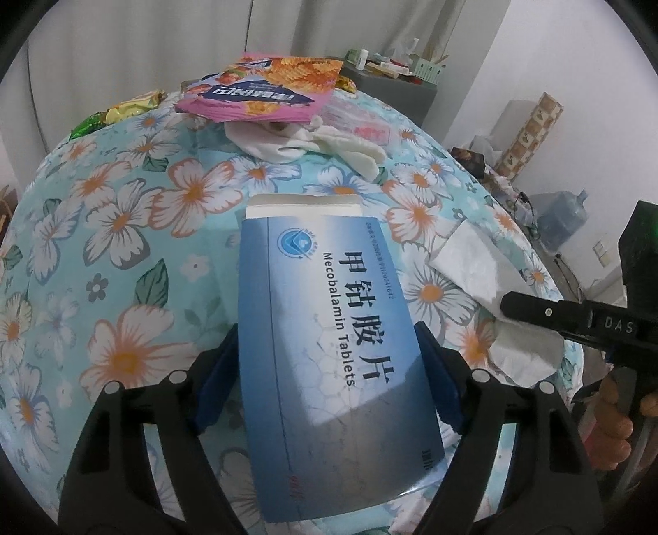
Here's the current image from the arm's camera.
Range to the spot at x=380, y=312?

roughly 0.097 m

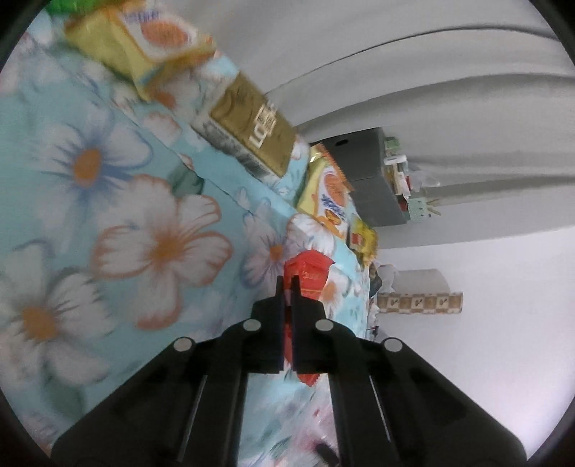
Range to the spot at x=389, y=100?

roughly 0.694 m

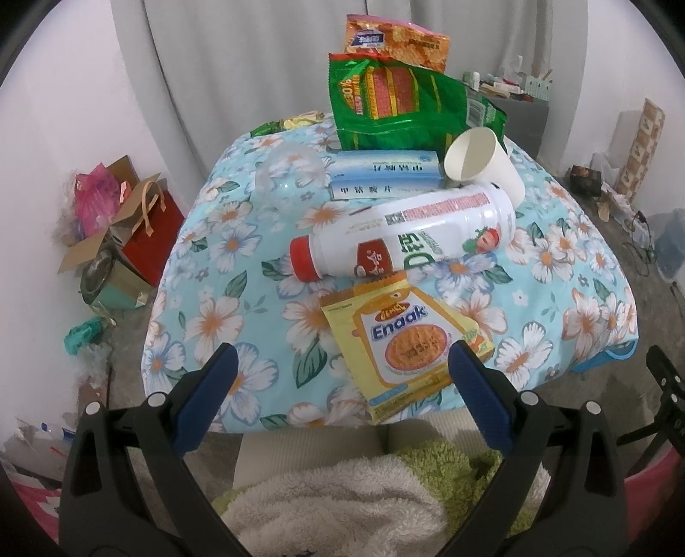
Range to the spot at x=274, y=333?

roughly 0.204 m

